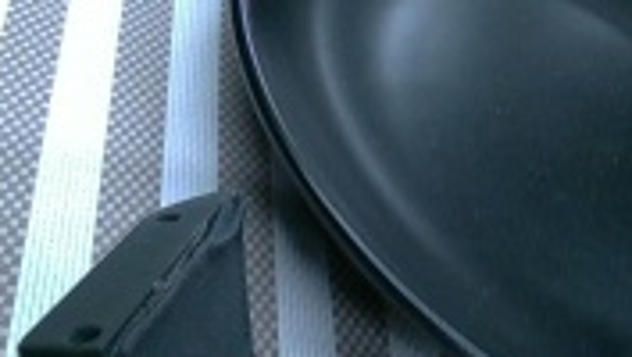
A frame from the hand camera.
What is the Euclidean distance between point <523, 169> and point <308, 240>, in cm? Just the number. 6.4
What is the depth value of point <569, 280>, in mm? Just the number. 178
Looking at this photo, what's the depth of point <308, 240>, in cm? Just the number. 16.6
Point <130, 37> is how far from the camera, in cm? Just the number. 18.7
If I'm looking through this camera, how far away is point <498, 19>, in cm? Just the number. 22.8
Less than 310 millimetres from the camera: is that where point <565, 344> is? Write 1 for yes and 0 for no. 1
